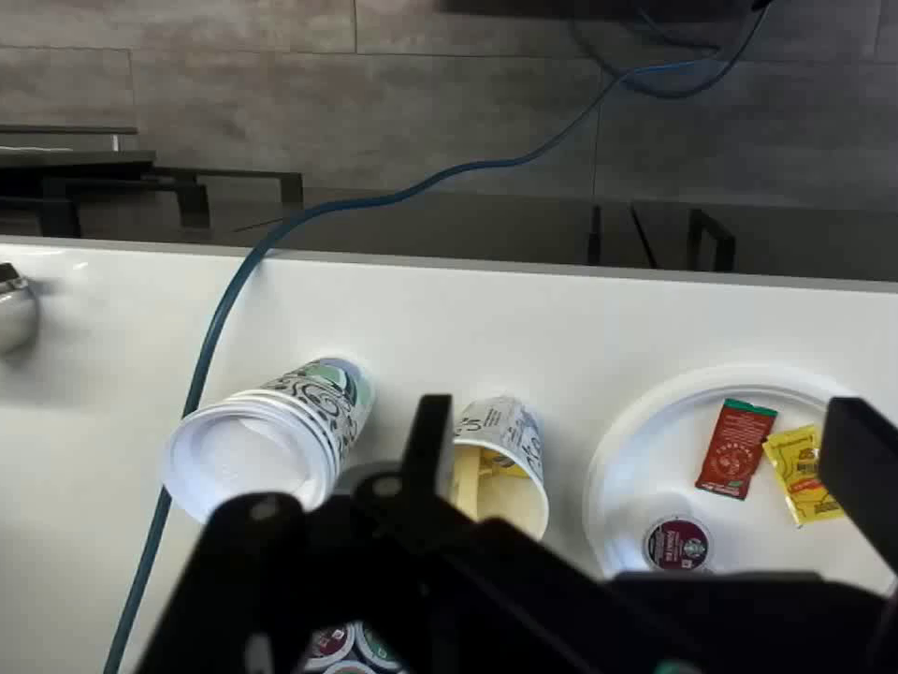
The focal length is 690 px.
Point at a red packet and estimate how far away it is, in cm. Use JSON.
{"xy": [746, 422], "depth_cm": 47.8}
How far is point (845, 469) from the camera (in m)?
0.148
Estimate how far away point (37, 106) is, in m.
1.482
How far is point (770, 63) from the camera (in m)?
1.220
